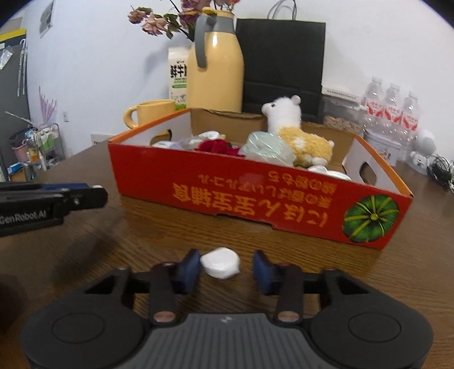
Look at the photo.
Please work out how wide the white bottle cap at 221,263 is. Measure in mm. Around 28 millimetres, I'd say.
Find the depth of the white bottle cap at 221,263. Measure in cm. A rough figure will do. It's about 15 centimetres away.
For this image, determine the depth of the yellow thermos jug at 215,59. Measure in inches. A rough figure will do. Close to 15 inches.
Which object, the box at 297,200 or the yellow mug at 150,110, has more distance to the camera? The yellow mug is deeper.
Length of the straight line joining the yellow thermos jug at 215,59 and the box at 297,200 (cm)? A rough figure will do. Looks like 38 centimetres.
